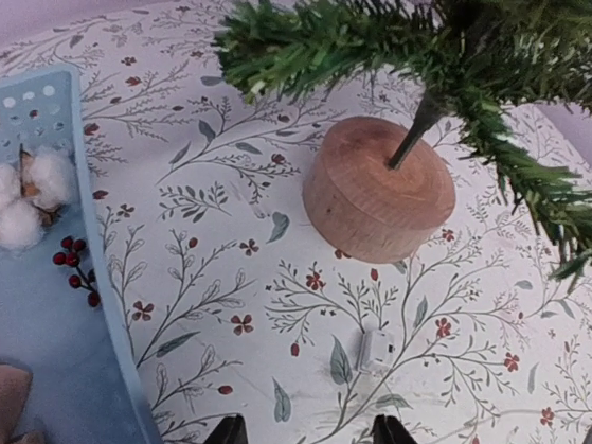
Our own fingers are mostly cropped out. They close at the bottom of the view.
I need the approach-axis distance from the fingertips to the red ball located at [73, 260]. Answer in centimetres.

10.7 cm

